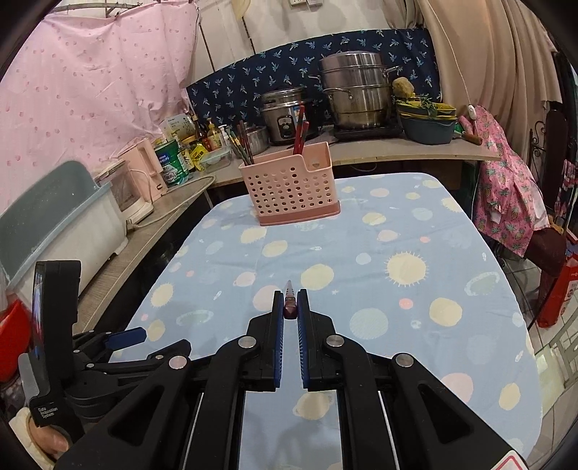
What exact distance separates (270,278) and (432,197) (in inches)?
15.66

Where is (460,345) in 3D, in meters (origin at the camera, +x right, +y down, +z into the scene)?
(0.200, 0.121, 0.186)

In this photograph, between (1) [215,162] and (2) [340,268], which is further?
(1) [215,162]

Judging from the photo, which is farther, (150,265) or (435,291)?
(150,265)

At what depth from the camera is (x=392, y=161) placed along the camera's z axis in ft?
2.148

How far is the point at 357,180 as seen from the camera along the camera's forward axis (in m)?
0.579

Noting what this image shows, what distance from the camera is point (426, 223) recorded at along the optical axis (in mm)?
368

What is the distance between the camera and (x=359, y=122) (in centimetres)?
75.4

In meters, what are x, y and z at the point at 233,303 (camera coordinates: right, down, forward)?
(-0.092, 0.097, 0.346)

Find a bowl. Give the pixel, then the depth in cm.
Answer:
(427, 126), 58.9 cm

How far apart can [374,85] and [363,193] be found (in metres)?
0.498

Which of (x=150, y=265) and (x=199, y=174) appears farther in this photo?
(x=199, y=174)

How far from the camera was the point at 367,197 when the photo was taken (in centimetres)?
49.3

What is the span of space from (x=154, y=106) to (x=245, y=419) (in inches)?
52.81

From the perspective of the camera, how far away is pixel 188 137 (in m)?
1.126

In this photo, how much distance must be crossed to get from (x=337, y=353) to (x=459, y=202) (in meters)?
1.017

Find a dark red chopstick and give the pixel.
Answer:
(289, 302)

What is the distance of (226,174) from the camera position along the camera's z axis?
0.830 meters

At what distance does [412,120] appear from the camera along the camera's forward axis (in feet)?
2.028
